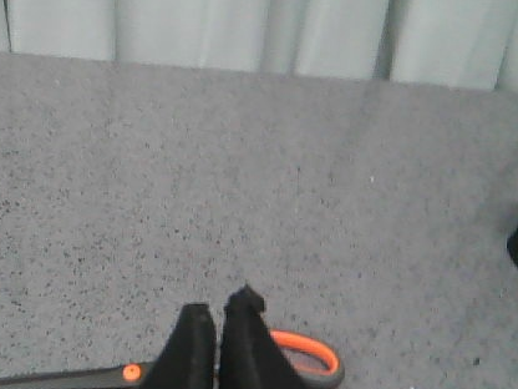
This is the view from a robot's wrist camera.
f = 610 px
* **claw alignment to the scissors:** 5 cm to the right, then 16 cm down
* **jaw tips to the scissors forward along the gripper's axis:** 21 cm
